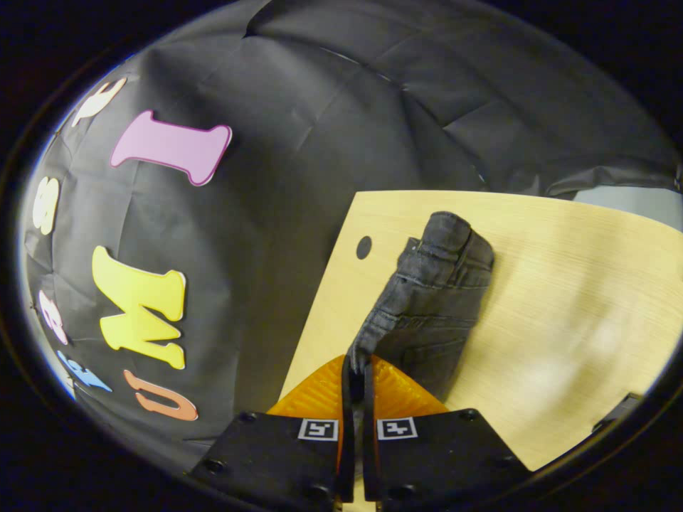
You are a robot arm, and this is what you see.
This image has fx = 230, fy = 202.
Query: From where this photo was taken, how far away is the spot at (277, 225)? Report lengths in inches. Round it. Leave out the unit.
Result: 20
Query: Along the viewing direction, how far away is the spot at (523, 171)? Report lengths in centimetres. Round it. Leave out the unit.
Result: 62
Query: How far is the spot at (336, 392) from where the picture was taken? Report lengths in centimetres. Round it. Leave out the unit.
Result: 9
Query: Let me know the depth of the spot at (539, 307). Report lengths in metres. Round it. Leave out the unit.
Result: 0.16
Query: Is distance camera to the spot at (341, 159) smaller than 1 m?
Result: yes
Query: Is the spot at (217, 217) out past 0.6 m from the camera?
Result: no
